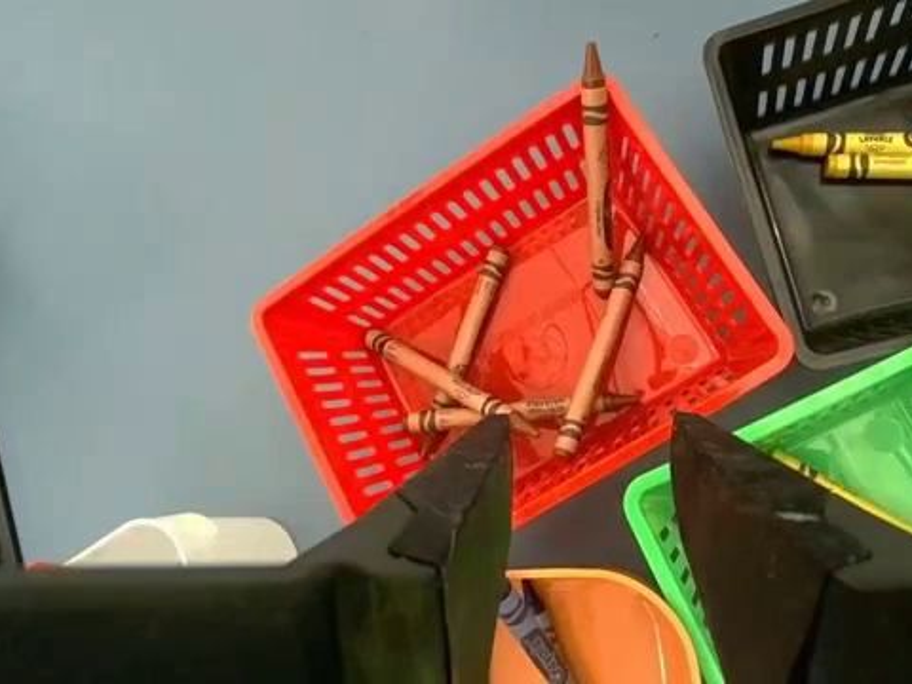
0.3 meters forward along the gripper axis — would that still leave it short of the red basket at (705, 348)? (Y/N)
N

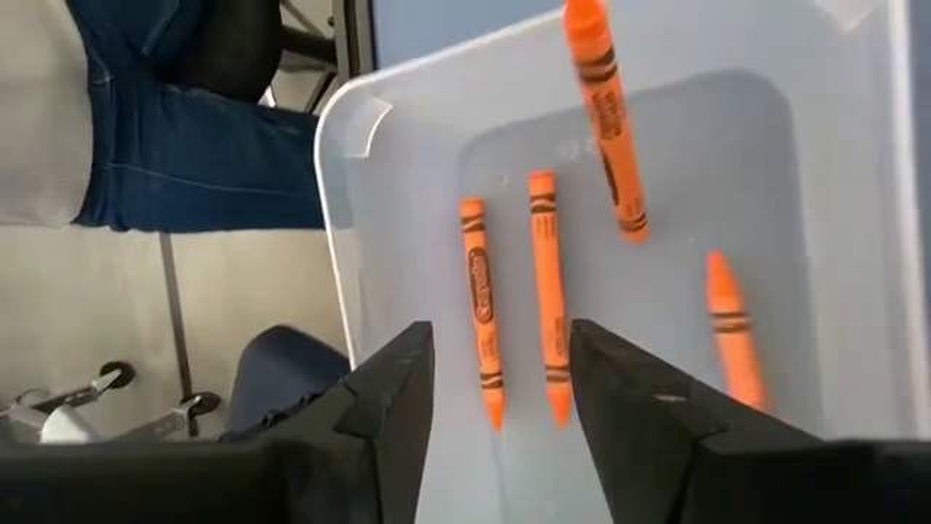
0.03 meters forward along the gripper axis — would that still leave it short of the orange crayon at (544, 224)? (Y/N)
Y

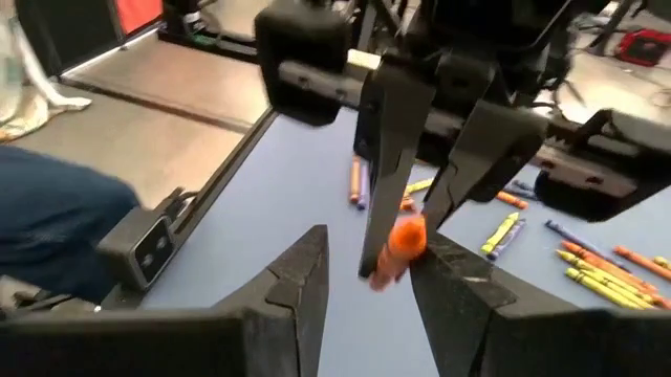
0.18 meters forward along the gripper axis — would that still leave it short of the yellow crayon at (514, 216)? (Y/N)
Y

